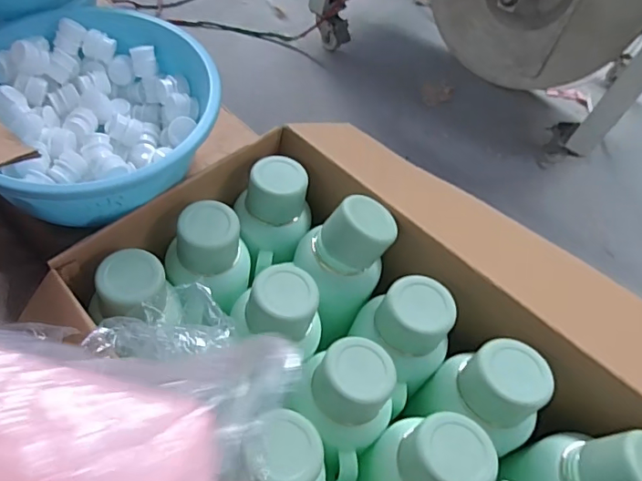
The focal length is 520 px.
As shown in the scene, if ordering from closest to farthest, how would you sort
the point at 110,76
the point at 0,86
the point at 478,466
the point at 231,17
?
the point at 478,466
the point at 0,86
the point at 110,76
the point at 231,17

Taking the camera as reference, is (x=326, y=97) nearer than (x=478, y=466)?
No

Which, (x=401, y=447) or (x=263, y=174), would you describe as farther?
(x=263, y=174)

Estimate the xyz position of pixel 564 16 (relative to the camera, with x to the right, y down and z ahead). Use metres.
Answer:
(0.497, -0.470, 1.194)

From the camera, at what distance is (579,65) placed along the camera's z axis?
1246 mm

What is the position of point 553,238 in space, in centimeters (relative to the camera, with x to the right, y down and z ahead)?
(45.1, -0.4, 112.8)

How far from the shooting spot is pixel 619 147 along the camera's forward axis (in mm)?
1376

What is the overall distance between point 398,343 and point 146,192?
1.247ft

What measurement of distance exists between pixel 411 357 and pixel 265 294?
21.8 cm

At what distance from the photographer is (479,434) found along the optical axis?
56.9 centimetres

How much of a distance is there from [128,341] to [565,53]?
45.13 inches

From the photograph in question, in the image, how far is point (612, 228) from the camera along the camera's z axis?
122.2cm

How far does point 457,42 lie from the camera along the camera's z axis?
4.415 ft

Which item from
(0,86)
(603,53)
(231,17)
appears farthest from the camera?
(231,17)

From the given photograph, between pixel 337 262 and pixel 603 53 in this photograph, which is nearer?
pixel 337 262

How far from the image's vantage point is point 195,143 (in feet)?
2.087

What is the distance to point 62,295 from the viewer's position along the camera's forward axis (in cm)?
54.7

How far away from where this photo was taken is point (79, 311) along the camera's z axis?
54.9 cm

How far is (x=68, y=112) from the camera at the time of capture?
69.3 centimetres

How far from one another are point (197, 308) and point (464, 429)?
0.306 m

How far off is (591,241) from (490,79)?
0.478 meters

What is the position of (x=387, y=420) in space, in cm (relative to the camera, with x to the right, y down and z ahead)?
(7.6, 22.2, 65.9)

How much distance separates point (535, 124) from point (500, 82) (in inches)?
5.32
